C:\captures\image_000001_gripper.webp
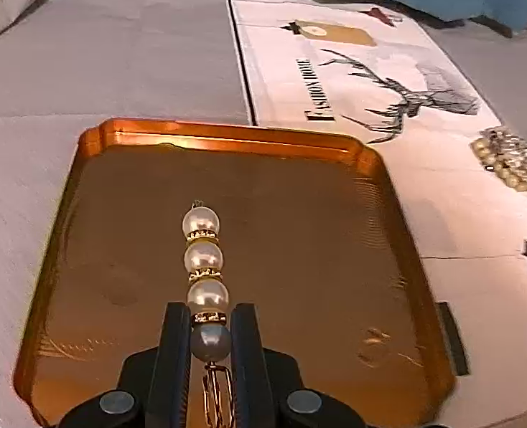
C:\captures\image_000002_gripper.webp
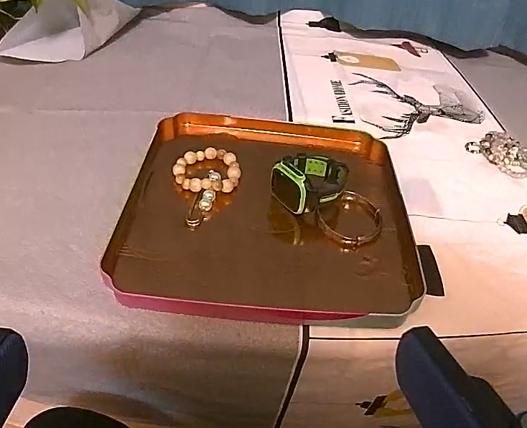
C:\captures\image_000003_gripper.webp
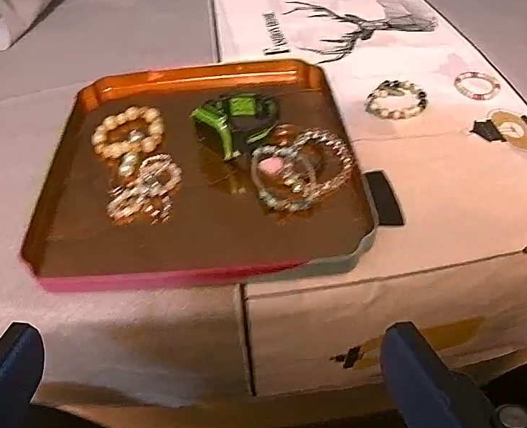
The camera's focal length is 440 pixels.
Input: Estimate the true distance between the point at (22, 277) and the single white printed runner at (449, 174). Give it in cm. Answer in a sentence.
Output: The distance is about 34.6 centimetres.
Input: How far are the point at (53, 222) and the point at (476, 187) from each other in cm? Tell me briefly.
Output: Straight line: 34.3 centimetres.
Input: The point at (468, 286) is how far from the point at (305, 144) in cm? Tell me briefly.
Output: Around 17.5 centimetres, point to point.
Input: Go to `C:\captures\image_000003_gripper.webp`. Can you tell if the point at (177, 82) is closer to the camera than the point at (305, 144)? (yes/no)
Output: No.
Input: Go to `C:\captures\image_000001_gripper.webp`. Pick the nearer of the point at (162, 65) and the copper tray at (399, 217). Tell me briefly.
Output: The copper tray at (399, 217), it seems.
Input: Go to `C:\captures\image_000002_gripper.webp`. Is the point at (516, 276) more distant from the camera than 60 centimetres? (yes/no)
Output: No.
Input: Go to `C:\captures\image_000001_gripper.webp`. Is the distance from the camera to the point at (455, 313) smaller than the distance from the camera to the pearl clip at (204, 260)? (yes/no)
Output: No.
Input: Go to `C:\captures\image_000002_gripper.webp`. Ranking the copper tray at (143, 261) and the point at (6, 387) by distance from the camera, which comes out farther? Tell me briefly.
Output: Looks like the copper tray at (143, 261).
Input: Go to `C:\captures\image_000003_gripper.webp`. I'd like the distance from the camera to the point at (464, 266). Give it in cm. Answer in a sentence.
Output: The camera is 28.7 centimetres from the point at (464, 266).
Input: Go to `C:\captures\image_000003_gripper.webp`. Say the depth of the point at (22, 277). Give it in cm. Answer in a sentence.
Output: I'd say 29.2 centimetres.
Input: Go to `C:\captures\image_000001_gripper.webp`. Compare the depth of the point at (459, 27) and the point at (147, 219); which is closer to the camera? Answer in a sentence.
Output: The point at (147, 219) is nearer the lens.
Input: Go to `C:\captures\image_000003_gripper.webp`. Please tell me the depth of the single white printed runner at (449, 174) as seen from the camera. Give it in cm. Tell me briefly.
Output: Estimated at 34.2 centimetres.
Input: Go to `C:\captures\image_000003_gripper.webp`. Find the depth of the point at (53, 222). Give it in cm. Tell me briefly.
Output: 32.6 centimetres.
